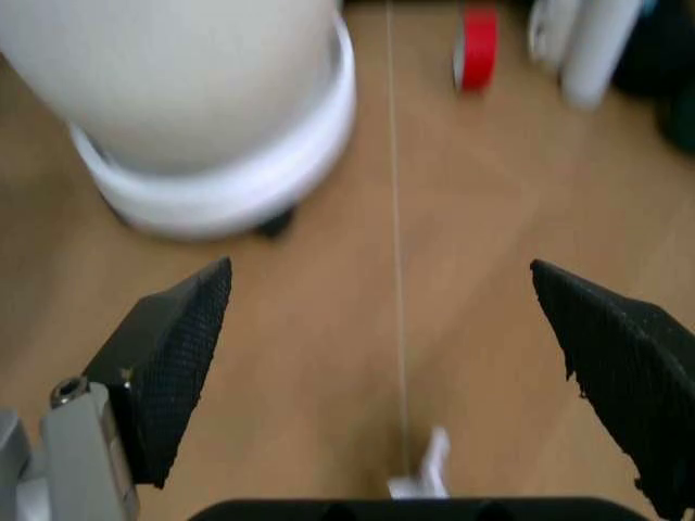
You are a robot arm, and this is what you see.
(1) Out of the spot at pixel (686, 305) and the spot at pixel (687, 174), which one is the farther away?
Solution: The spot at pixel (687, 174).
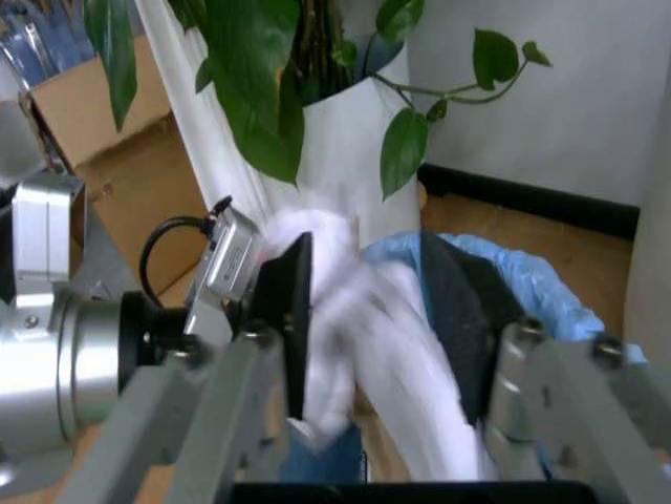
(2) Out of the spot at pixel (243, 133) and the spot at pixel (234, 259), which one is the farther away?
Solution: The spot at pixel (243, 133).
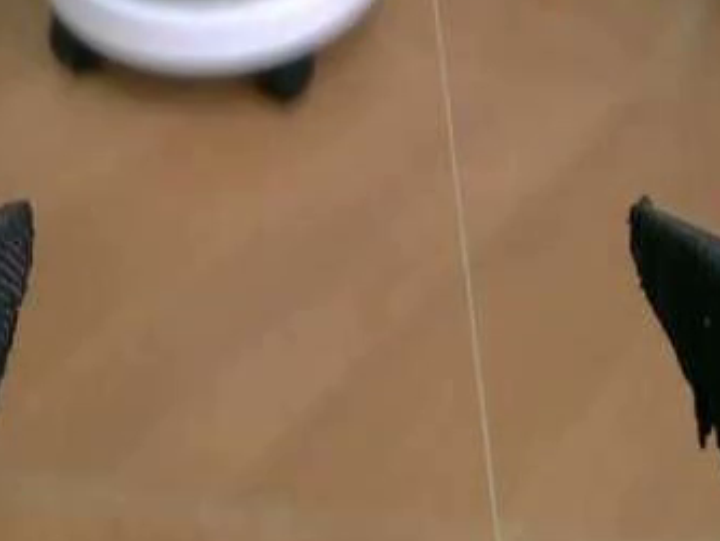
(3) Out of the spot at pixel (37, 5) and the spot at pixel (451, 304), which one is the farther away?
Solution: The spot at pixel (37, 5).
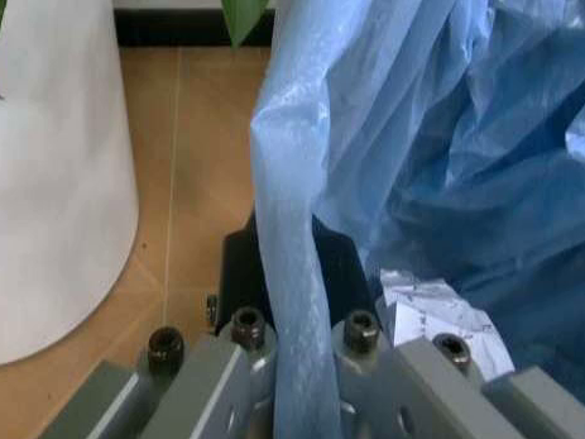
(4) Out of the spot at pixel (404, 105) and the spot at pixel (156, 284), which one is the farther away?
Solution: The spot at pixel (156, 284).
